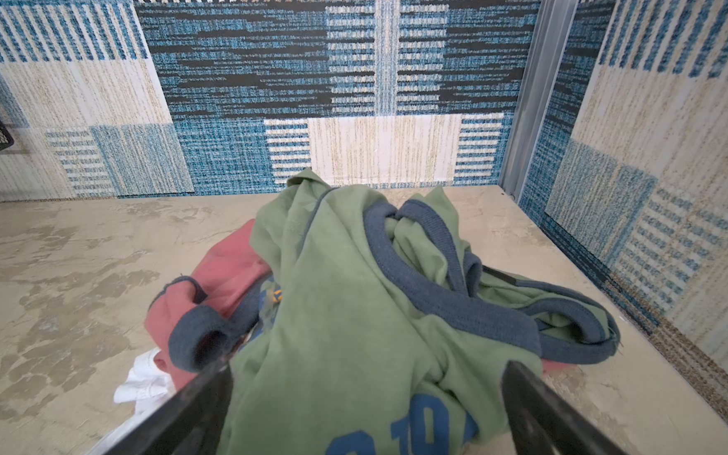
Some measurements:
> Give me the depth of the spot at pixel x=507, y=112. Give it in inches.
18.1 inches
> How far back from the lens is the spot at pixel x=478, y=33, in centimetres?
40.1 centimetres
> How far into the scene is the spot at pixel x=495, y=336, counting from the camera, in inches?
5.5 inches
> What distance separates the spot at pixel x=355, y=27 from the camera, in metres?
0.392 metres
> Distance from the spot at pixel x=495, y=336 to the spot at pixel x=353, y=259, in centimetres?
8.1 centimetres
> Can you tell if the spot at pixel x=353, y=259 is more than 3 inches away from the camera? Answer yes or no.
yes
